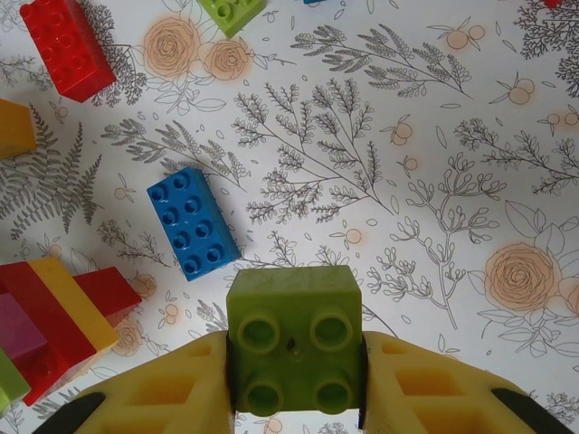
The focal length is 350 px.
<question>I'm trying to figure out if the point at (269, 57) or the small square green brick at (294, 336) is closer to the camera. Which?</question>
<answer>The small square green brick at (294, 336) is nearer.</answer>
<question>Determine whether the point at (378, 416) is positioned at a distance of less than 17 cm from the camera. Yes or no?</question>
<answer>Yes.</answer>
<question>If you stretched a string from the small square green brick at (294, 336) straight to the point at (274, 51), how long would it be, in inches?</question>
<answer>My estimate is 7.6 in.</answer>
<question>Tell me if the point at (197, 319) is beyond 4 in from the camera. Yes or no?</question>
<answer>Yes.</answer>
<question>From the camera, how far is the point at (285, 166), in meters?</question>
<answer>0.222 m or so.</answer>
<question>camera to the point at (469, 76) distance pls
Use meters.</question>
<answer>Looks like 0.203 m.</answer>
